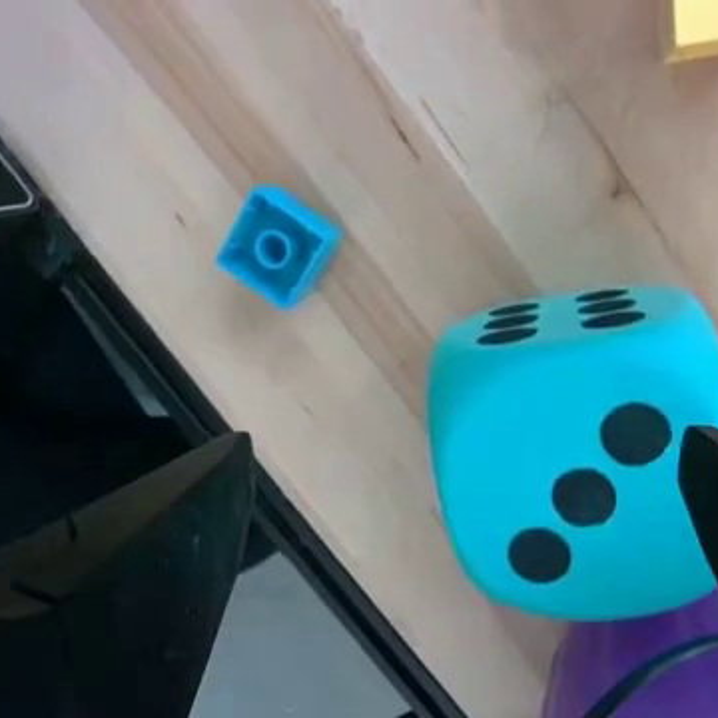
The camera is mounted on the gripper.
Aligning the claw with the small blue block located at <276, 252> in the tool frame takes 0.063 m left and 0.009 m up.
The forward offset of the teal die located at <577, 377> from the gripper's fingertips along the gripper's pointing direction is 0.053 m.
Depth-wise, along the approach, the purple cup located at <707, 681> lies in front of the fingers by 0.022 m.
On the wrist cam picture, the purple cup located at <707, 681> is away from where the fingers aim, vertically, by 0.073 m down.
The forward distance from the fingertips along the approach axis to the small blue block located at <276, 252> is 0.137 m.
